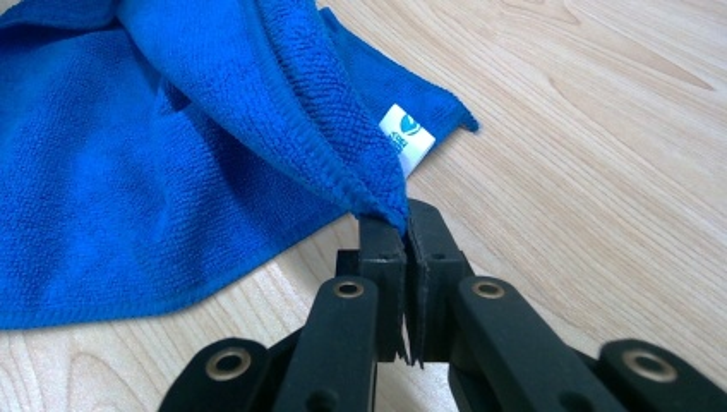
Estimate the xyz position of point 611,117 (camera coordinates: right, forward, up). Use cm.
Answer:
(11.5, 17.1, 4.1)

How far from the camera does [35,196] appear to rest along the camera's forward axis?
13.6cm

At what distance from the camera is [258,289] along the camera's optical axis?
0.449 ft

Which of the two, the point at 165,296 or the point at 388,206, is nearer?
the point at 388,206

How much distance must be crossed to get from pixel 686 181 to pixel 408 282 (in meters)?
0.142

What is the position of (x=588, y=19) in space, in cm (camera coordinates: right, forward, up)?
(12.8, 20.9, 10.5)

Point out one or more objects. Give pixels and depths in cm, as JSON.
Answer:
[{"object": "white label", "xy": [407, 136], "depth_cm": 16.1}]

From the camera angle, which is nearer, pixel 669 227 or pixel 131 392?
pixel 131 392

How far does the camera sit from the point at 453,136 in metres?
0.169

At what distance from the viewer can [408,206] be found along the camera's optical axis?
0.104 metres

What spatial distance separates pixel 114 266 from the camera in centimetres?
12.6

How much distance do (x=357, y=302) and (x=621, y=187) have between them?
0.457ft

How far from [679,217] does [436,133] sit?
0.330ft

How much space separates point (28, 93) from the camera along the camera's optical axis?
17.1 cm

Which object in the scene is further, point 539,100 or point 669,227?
point 539,100

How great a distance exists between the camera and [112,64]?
0.621ft

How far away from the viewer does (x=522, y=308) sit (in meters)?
0.064

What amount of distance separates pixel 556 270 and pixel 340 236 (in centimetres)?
8.0
